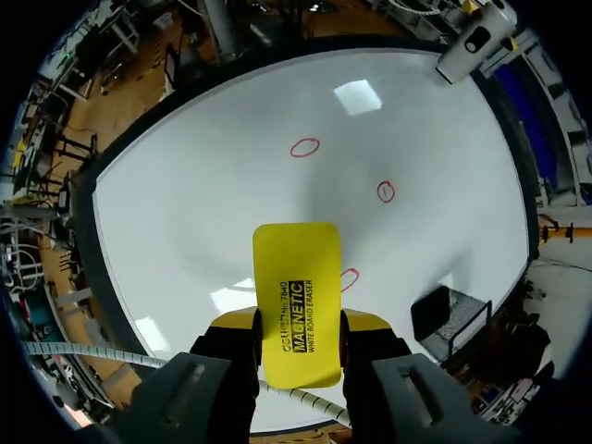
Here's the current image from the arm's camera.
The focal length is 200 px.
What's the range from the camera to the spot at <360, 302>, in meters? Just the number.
0.224

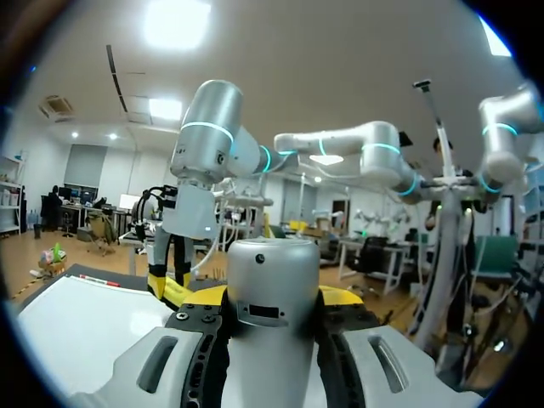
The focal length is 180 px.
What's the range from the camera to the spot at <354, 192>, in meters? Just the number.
4.861

